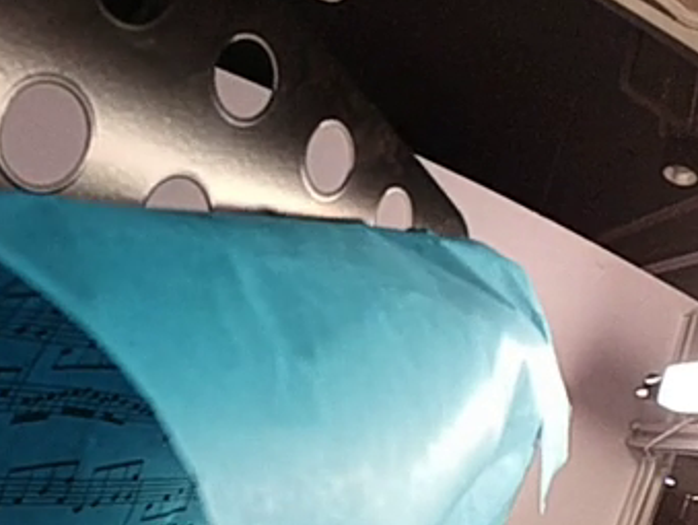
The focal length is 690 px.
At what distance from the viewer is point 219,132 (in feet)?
0.560

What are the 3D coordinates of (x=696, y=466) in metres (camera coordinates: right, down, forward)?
(0.422, 0.239, 0.739)

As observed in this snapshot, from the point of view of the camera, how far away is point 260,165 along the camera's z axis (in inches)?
7.17

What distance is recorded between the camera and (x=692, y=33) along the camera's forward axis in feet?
5.922

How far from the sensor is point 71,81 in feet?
0.445

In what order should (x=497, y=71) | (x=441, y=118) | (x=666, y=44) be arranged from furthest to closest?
1. (x=441, y=118)
2. (x=497, y=71)
3. (x=666, y=44)

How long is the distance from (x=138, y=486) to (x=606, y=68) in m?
2.656

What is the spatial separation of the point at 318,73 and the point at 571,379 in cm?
68.3

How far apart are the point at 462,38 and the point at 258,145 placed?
2703 mm

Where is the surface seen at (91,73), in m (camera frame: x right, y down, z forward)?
(-0.055, -0.042, 0.139)

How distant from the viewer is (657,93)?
8.056 ft

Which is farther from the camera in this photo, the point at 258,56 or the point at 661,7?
the point at 661,7

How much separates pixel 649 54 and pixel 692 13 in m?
0.603

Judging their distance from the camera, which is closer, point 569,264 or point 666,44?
point 569,264

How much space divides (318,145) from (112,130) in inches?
2.62

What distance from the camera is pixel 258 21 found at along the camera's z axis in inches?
6.81

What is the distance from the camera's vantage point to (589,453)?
77.6cm

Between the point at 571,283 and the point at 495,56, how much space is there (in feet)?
6.953

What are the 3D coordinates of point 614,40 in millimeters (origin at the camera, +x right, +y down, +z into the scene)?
(965, -818, 2319)

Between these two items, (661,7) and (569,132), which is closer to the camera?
(661,7)

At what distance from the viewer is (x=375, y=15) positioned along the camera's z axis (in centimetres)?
278.1

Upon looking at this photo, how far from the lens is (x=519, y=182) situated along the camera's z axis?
11.549 ft

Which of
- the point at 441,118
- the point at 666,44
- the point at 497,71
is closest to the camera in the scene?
the point at 666,44
